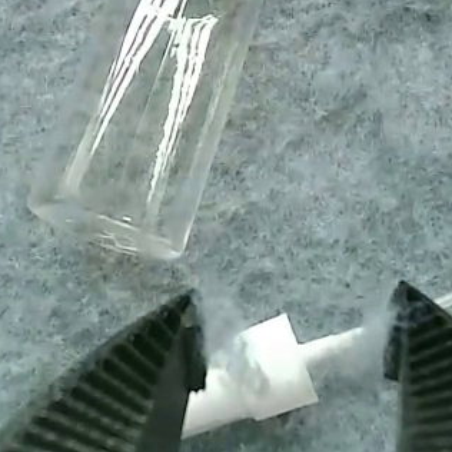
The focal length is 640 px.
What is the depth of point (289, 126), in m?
0.193
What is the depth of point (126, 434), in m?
0.093
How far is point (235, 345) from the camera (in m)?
0.164
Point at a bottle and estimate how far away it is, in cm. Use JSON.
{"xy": [122, 176], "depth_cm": 19.1}
